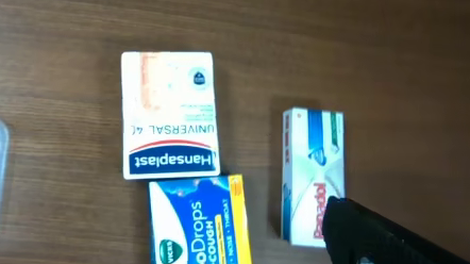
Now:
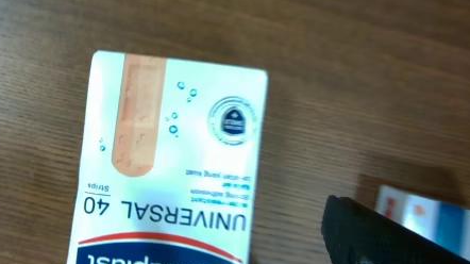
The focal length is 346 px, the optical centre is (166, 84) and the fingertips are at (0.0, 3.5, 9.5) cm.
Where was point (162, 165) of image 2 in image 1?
[167, 104]
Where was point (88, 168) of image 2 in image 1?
[129, 111]
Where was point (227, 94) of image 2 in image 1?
[193, 65]
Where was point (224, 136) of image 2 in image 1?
[196, 86]
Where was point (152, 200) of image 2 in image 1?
[165, 123]
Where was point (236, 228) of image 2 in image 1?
[209, 131]
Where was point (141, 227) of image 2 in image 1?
[161, 138]
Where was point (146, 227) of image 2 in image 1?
[163, 137]
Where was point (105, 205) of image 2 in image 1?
[140, 129]
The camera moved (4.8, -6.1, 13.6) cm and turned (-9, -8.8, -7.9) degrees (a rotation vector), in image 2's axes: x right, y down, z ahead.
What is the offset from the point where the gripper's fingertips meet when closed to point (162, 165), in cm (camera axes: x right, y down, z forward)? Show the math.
Match in image 1: (167, 104)
Lens distortion: small
Without the rotation = (167, 104) rotated by (9, 8.8, 7.9) degrees = (222, 53)
Parallax in y = 53 − 165 = -112 px
Pixels from centre = 53 − 84 = -31 px
Depth = (focal length × move down − pixels from centre × move ahead) ÷ parallax = (346 × (-6.1) − (-31) × 13.6) ÷ (-112) = (-2110.6 − (-421.6)) ÷ (-112) = -1689 ÷ (-112) = 15.1 cm
Right of the camera = (x − centre x) × depth ÷ focal length = (162 − 166) × 15.1 ÷ 346 = -0.2 cm
Down from the camera = (y − centre y) × depth ÷ focal length = (165 − 84) × 15.1 ÷ 346 = 3.5 cm
From the fingertips = (right, down, depth) − fingertips = (-0.2, 3.5, 15.1) − (0.0, 3.5, 9.5) = (-0.2, 0.0, 5.6) cm
Would closing now pinch that exact spot? no
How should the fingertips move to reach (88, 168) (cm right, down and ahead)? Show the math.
Match in image 1: (129, 111)
Lens distortion: small
Without the rotation = (129, 111) rotated by (9, 8.8, 7.9) degrees = (183, 55)
Parallax in y = 55 − 168 = -113 px
Pixels from centre = 55 − 84 = -29 px
Depth = (focal length × move down − pixels from centre × move ahead) ÷ parallax = (346 × (-6.1) − (-29) × 13.6) ÷ (-113) = (-2110.6 − (-394.4)) ÷ (-113) = -1716.2 ÷ (-113) = 15.2 cm
Right of the camera = (x − centre x) × depth ÷ focal length = (88 − 166) × 15.2 ÷ 346 = -3.4 cm
Down from the camera = (y − centre y) × depth ÷ focal length = (168 − 84) × 15.2 ÷ 346 = 3.7 cm
From the fingertips = (right, down, depth) − fingertips = (-3.4, 3.7, 15.2) − (0.0, 3.5, 9.5) = (-3.4, 0.2, 5.7) cm
Would closing now pinch that exact spot? no
